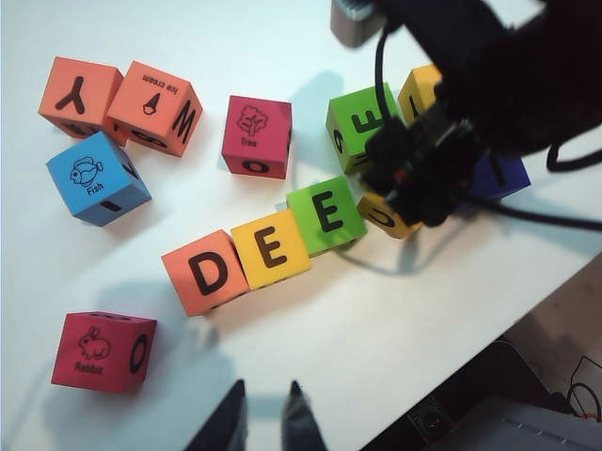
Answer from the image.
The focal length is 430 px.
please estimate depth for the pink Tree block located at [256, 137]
34.1 cm

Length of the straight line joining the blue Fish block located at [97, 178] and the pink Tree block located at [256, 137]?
12.6 cm

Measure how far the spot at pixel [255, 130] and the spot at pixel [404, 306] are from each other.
19.7 cm

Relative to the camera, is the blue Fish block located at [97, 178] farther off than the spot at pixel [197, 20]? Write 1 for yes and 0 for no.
0

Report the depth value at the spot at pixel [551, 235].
38.9 cm

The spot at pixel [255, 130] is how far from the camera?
34.2 cm

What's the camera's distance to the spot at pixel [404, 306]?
37.3 cm

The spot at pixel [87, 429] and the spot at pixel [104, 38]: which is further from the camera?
The spot at pixel [104, 38]

